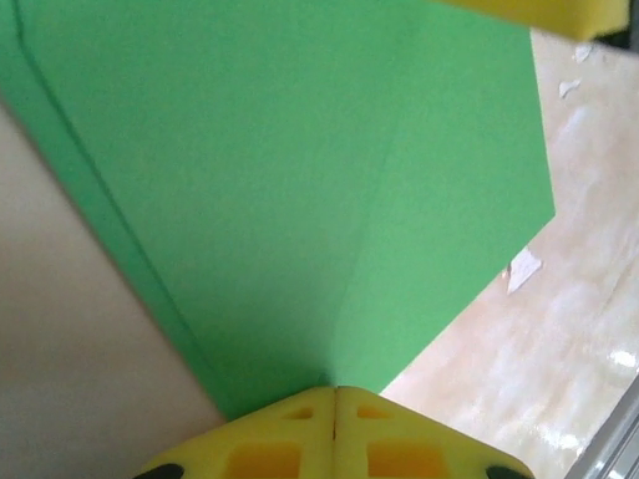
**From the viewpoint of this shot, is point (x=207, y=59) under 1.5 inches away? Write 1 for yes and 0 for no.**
0

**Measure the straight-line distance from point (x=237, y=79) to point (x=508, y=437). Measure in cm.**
They're about 13.0 centimeters apart.

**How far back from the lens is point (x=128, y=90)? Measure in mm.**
Approximately 61 millimeters.

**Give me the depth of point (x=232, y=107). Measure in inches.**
Close to 2.8 inches.

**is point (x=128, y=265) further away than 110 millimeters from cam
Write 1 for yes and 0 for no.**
0

